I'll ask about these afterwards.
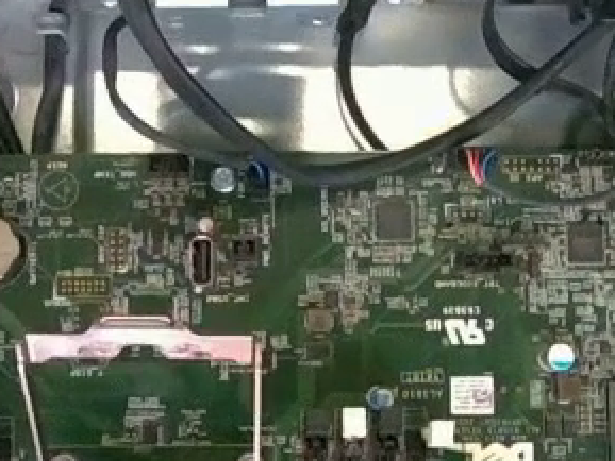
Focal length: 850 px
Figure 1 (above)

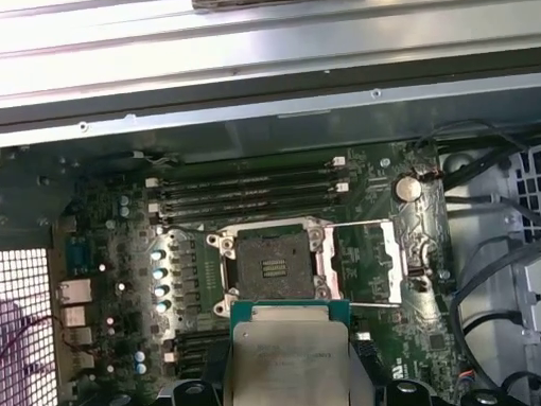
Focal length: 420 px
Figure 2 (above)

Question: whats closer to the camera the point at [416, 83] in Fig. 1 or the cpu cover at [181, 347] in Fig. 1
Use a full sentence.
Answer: Between the point at [416, 83] in Fig. 1 and the cpu cover at [181, 347] in Fig. 1, the one that comes first in depth is the cpu cover at [181, 347] in Fig. 1.

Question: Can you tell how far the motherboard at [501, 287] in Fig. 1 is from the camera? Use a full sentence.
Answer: The motherboard at [501, 287] in Fig. 1 has a depth from the camera of 0.260 meters.

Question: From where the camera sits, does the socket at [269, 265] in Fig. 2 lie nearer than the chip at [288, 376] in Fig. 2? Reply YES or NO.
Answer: NO

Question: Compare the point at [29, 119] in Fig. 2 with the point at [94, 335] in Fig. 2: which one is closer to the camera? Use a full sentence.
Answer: Of the point at [29, 119] in Fig. 2 and the point at [94, 335] in Fig. 2, the lower depth value goes to the point at [29, 119] in Fig. 2.

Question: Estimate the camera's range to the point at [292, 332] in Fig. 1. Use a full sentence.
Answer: The z-distance from the camera to the point at [292, 332] in Fig. 1 is 0.253 meters.

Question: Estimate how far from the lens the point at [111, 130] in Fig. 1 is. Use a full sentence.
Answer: The photo places the point at [111, 130] in Fig. 1 at a depth of 0.275 meters.

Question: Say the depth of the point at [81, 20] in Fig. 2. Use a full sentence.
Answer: From where the picture was taken, the point at [81, 20] in Fig. 2 is about 0.378 meters away.

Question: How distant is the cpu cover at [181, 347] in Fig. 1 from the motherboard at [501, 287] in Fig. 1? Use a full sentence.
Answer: The distance from the motherboard at [501, 287] in Fig. 1 to the cpu cover at [181, 347] in Fig. 1 is 0.098 meters.

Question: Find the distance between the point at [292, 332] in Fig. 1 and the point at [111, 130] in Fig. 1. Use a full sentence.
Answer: The actual distance between the point at [292, 332] in Fig. 1 and the point at [111, 130] in Fig. 1 is close to 0.089 meters.

